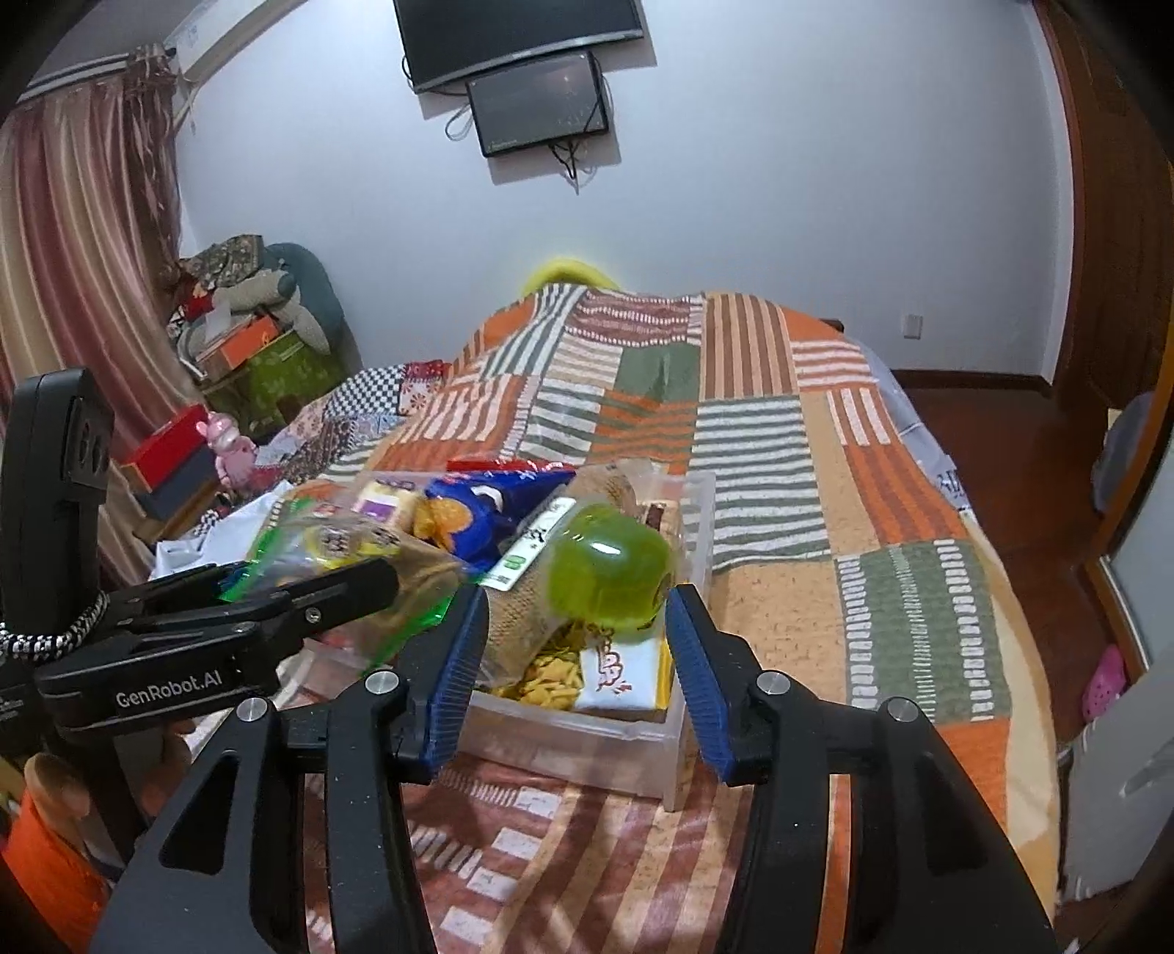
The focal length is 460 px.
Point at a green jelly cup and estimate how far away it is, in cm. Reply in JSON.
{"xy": [609, 572], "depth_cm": 16.0}
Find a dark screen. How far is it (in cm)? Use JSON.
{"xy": [539, 103], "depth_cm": 96.8}
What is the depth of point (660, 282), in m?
1.374
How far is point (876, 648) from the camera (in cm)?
18.1
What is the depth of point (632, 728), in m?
0.129
